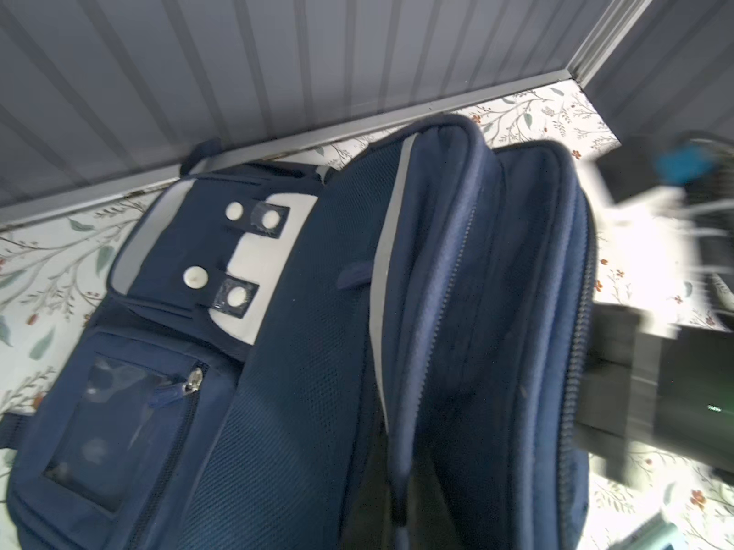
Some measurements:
<question>What distance separates pixel (185, 306) from the camera? (in cm)</question>
<answer>24.6 centimeters</answer>
<question>Which is closer to where the photo was taken from, pixel (408, 254) or pixel (395, 137)?</question>
<answer>Pixel (408, 254)</answer>
<question>Pixel (306, 102) is how far from the camera? (in cm)</question>
<answer>42.5 centimeters</answer>
<question>Estimate how far from the lens pixel (232, 385) is. (in cm)</question>
<answer>24.0 centimeters</answer>
<question>Need depth of pixel (636, 513) from the camera. (in cm)</question>
<answer>31.2 centimeters</answer>
